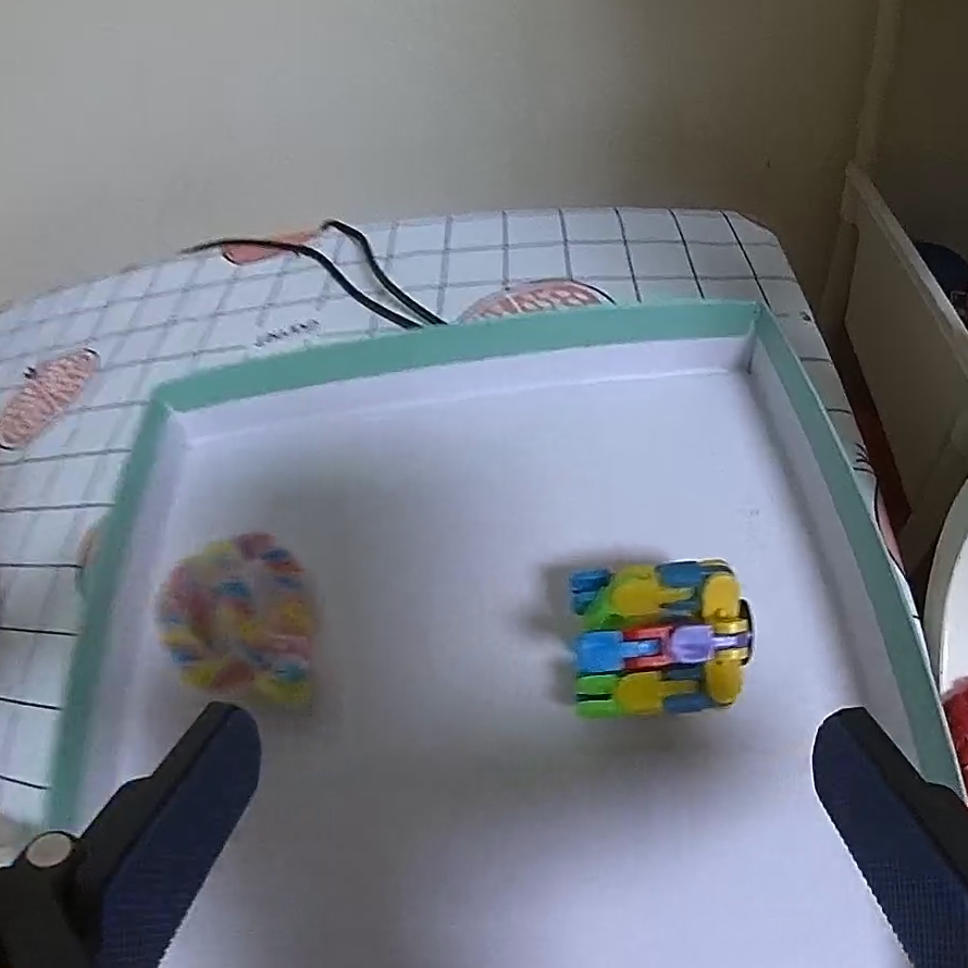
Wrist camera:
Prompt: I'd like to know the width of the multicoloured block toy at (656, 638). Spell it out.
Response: forty-two millimetres

